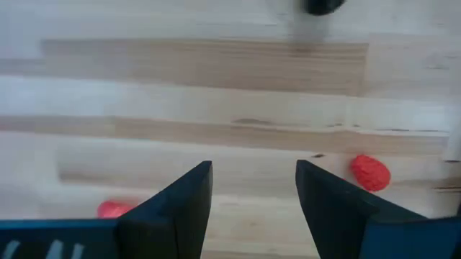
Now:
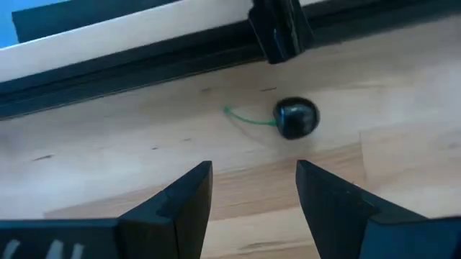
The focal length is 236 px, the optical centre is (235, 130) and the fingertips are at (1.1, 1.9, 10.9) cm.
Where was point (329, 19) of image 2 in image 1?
out of view
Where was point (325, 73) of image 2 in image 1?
out of view
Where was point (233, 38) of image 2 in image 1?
out of view
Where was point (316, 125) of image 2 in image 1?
[341, 4]
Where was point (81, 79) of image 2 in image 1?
out of view
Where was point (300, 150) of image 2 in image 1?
[314, 37]
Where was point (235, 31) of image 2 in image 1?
out of view
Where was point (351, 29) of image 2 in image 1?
out of view
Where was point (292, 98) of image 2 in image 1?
out of view
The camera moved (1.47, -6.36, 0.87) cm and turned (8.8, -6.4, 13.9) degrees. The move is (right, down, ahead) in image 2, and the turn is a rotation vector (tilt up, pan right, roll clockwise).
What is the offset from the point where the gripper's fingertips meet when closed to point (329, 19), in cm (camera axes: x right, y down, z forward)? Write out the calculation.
In image 1: out of view, so can't triangulate
Estimated depth ≈ 11.8 cm
Right of the camera ≈ 4.8 cm
Down from the camera ≈ -5.7 cm
Offset = (right, down, depth) − fingertips = (4.8, -5.7, 11.8) − (1.1, 1.9, 10.9) = (3.7, -7.6, 0.9) cm
Between the fingers? no
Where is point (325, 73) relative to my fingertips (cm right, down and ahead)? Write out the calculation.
In image 1: out of view, so can't triangulate
Estimated depth ≈ 13.9 cm
Right of the camera = (x − centre x) × depth / focal length = (325 − 235) × 13.9 / 236 = 5.3 cm
Down from the camera = (y − centre y) × depth / focal length = (73 − 130) × 13.9 / 236 = -3.4 cm
Offset = (right, down, depth) − fingertips = (5.3, -3.4, 13.9) − (1.1, 1.9, 10.9) = (4.2, -5.3, 3.0) cm
Between the fingers? no
